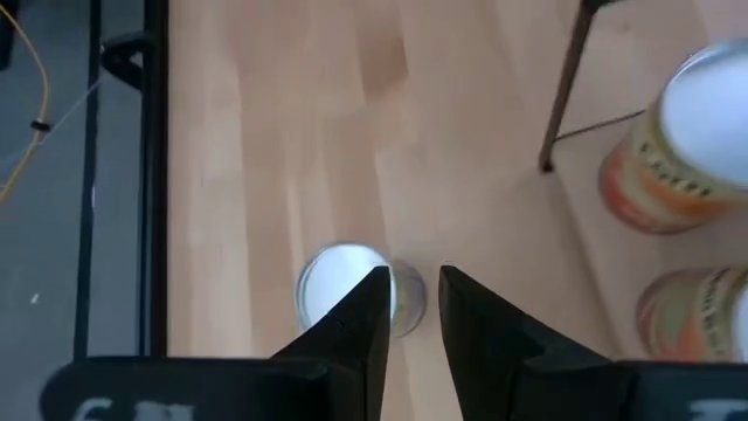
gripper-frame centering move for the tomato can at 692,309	Right by 5.1 inches, down by 1.6 inches
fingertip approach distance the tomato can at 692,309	1.8 inches
